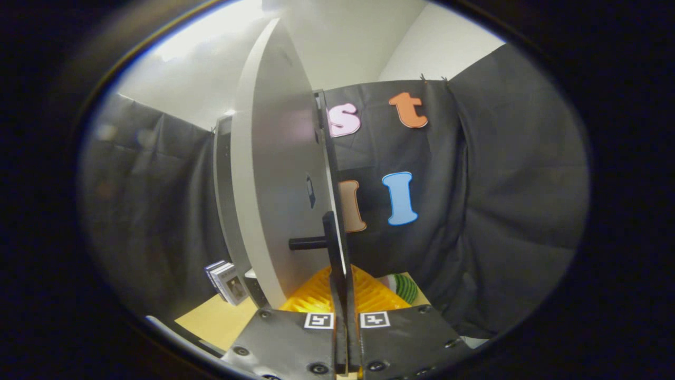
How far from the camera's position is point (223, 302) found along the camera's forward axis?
234 mm
